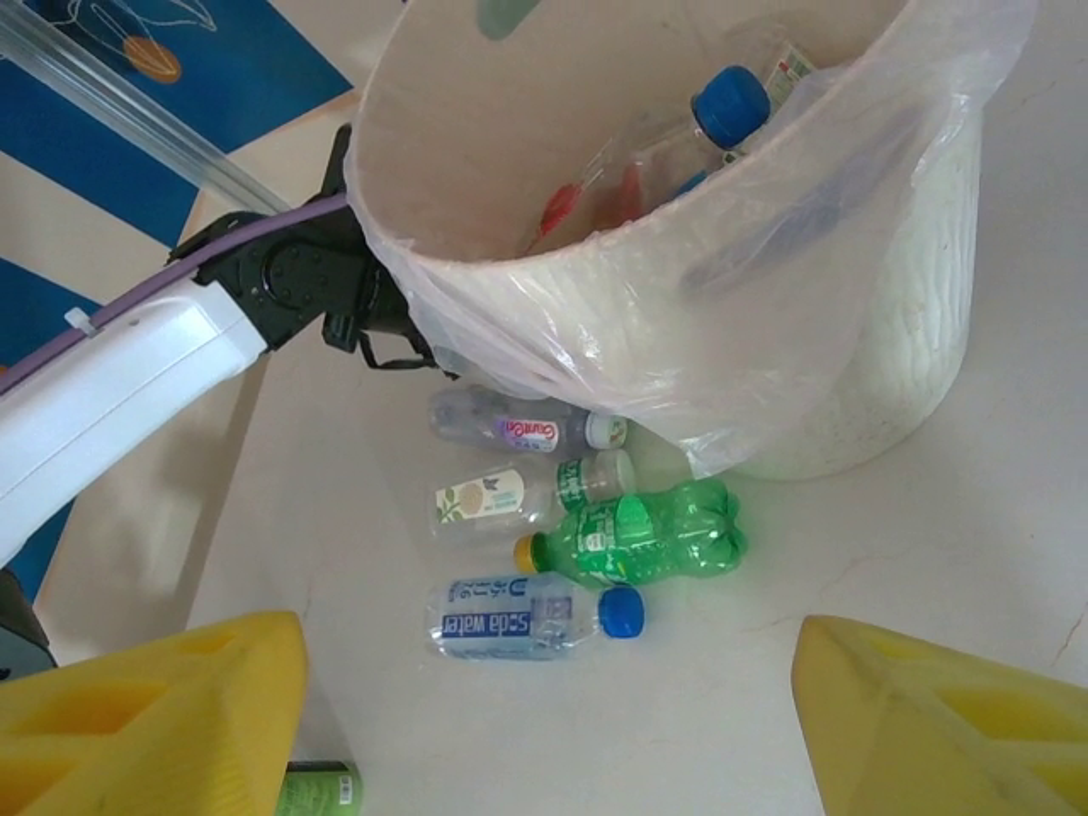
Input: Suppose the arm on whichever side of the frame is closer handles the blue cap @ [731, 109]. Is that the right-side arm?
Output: yes
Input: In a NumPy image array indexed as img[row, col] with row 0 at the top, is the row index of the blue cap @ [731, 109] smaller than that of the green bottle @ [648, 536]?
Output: yes
